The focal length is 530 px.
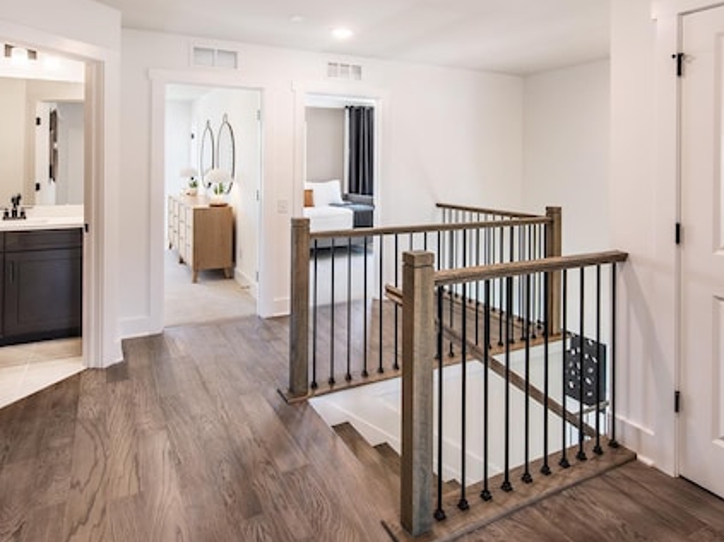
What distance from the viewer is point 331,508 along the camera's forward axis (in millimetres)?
2130

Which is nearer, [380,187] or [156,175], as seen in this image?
[156,175]

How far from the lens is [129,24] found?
155 inches

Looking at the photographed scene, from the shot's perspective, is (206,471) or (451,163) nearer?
(206,471)

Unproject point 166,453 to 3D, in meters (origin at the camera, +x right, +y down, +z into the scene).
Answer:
(-0.91, 0.85, 2.56)

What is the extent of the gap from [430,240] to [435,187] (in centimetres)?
58

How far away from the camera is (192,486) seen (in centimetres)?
229

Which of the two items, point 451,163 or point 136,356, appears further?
point 451,163

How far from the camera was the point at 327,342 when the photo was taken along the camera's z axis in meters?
4.12

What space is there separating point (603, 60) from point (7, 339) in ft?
18.6

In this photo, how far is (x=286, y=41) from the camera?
14.4 feet

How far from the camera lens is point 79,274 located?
4.20 metres

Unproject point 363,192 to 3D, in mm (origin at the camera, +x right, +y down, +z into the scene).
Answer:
(47, -1503, 9859)

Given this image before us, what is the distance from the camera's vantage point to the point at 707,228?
217 cm

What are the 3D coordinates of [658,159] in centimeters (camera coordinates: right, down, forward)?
(135, -51, 232)

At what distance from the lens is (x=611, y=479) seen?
2.33m

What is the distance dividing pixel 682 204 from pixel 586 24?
7.33 feet

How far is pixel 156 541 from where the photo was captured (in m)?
1.96

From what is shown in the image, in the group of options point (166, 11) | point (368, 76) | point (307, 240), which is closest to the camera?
point (307, 240)

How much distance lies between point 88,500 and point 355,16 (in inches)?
128

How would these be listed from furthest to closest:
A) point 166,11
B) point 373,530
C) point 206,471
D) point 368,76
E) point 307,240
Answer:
1. point 368,76
2. point 166,11
3. point 307,240
4. point 206,471
5. point 373,530

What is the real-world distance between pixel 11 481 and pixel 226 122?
5.53 metres

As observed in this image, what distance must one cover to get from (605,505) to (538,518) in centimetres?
31
